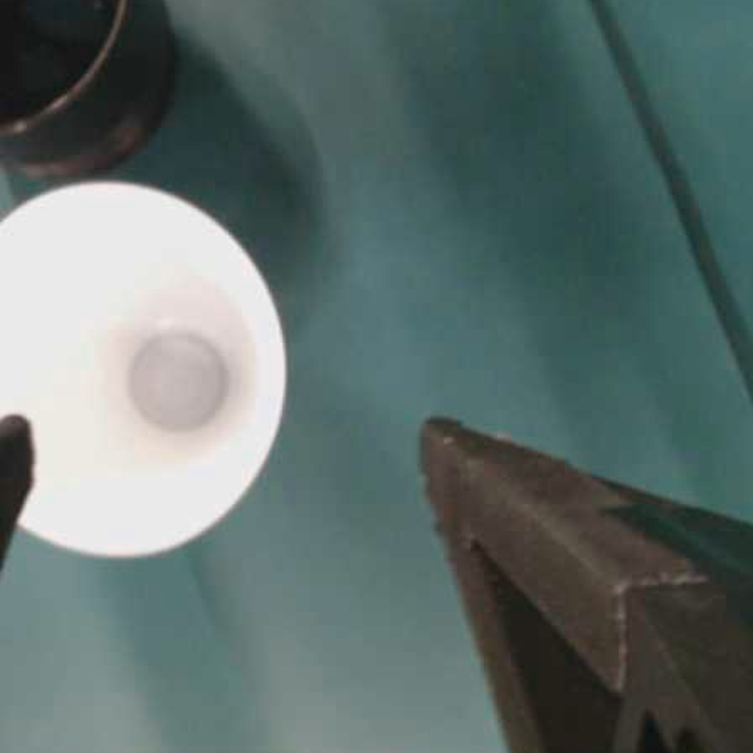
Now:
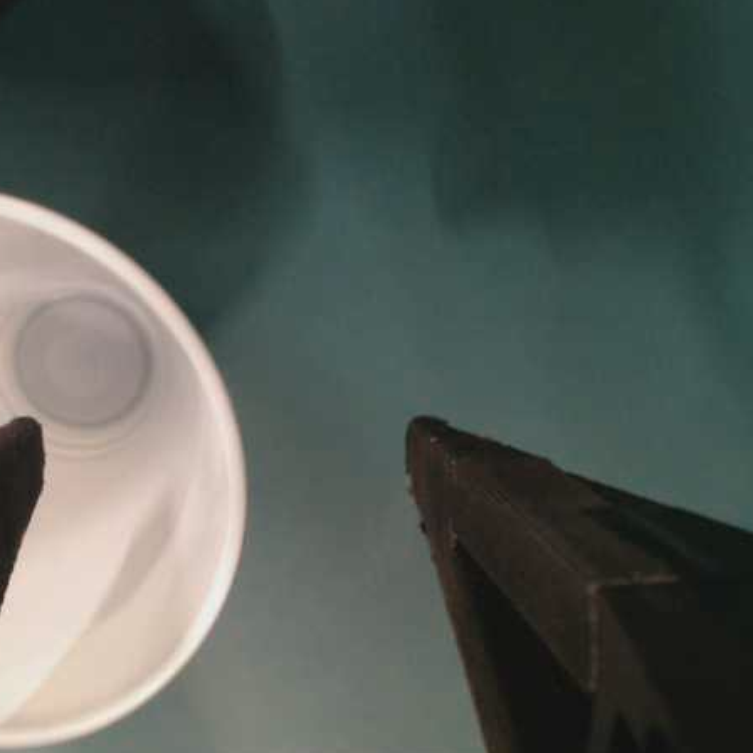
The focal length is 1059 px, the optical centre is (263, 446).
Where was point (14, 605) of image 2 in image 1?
[121, 508]
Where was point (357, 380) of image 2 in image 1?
[376, 396]
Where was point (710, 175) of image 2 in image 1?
[626, 248]
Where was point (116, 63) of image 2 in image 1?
[212, 178]
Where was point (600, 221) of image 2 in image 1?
[550, 280]
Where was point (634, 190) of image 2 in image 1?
[572, 258]
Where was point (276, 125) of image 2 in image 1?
[319, 217]
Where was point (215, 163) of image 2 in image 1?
[277, 243]
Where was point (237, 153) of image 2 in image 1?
[292, 236]
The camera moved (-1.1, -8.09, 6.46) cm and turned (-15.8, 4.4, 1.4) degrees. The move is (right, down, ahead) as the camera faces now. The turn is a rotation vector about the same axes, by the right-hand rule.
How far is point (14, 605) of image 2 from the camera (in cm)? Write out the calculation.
Match in image 1: (121, 508)
Lens distortion: small
With the camera's turn undone = (121, 508) rotated by (15.8, -4.4, -1.4) degrees = (31, 216)
Disparity in y = 216 - 605 = -389 px
Pixels from centre = 216 - 446 = -230 px
Depth = (focal length * move down - pixels from centre * move ahead) / disparity = (1059 * (-8.09) - (-230) * 6.46) / (-389) = (-8567.31 - (-1485.8)) / (-389) = -7081.51 / (-389) = 18.2 cm
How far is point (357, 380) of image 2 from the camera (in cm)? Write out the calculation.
Match in image 1: (376, 396)
Lens distortion: small
With the camera's turn undone = (376, 396) rotated by (15.8, -4.4, -1.4) degrees = (293, 91)
Disparity in y = 91 - 380 = -289 px
Pixels from centre = 91 - 446 = -355 px
Depth = (focal length * move down - pixels from centre * move ahead) / disparity = (1059 * (-8.09) - (-355) * 6.46) / (-289) = (-8567.31 - (-2293.3)) / (-289) = -6274.01 / (-289) = 21.7 cm
